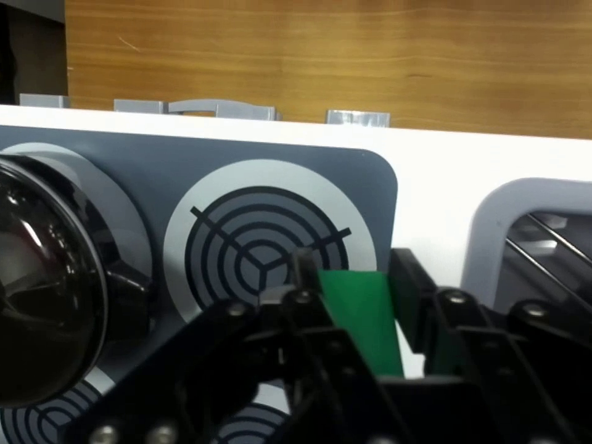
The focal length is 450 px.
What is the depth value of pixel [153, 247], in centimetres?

Pixel [153, 247] is at a depth of 25.6 cm.

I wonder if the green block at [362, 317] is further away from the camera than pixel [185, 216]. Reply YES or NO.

NO

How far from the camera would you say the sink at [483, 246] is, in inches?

From the viewpoint of this photo, the sink at [483, 246] is 8.9 in away.

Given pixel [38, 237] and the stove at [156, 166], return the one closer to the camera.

In the depth comparison of pixel [38, 237] and the stove at [156, 166], the closer one is pixel [38, 237].

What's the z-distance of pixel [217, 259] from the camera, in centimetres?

The estimated depth of pixel [217, 259] from the camera is 25.1 cm.

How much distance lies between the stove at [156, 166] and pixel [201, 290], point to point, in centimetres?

From the stove at [156, 166] to pixel [201, 290] it is 7.4 cm.

